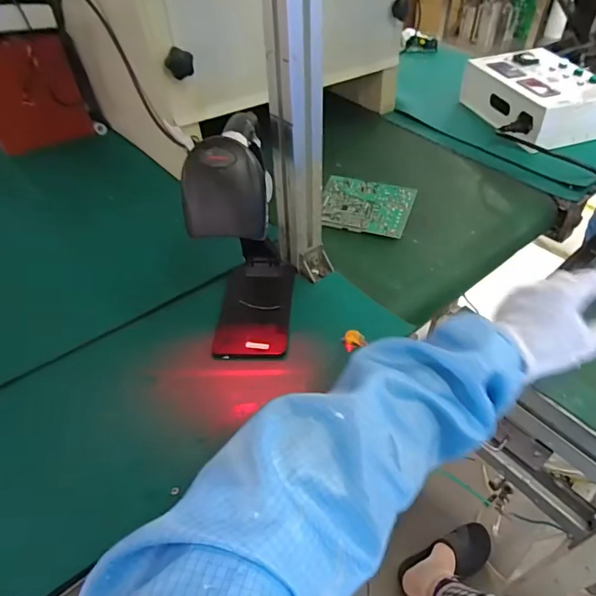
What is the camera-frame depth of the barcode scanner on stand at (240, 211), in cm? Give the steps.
Edge pixels: (231, 116), (282, 358)
Real size parallel to the image plane ≈ 25.2 cm
Size in the image = √((282 − 231)² + (358 − 116)²) = 247 px
Focal length ≈ 430 px
Depth = focal length × real size ÷ size in the image = 430 × 25.2 ÷ 247 = 43.9 cm
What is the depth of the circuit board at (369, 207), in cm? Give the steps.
Edge pixels: (323, 198), (410, 213)
Real size parallel to the image plane ≈ 13.4 cm
Size in the image = √((410 − 323)² + (213 − 198)²) = 88 px
Depth = focal length × real size ÷ size in the image = 430 × 13.4 ÷ 88 = 65.5 cm
